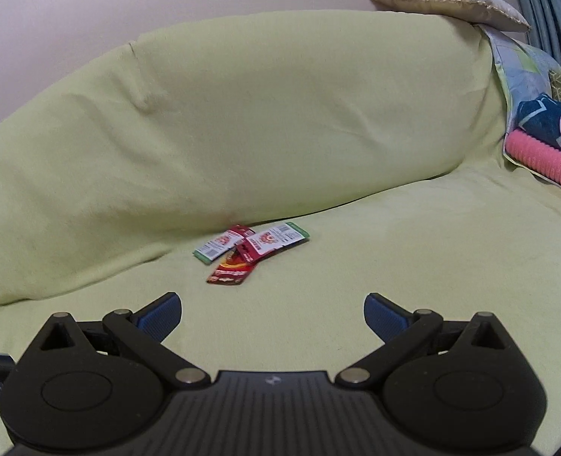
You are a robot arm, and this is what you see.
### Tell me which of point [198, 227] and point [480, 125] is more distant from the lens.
Of point [198, 227] and point [480, 125], the one farther from the camera is point [480, 125].

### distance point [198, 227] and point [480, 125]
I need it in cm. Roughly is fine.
The distance of point [198, 227] from point [480, 125] is about 76 centimetres.

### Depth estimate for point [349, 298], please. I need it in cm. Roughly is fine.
Point [349, 298] lies at roughly 31 centimetres from the camera.

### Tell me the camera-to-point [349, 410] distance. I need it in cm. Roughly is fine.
Point [349, 410] has a depth from the camera of 5 centimetres.

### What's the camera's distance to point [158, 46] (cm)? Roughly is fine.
The distance between the lens and point [158, 46] is 36 centimetres.

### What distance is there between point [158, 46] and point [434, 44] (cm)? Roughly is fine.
The vector from point [158, 46] to point [434, 44] has a length of 57 centimetres.

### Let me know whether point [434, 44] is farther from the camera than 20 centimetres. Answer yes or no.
Yes

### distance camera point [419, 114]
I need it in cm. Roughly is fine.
From the viewpoint of this photo, point [419, 114] is 51 centimetres away.

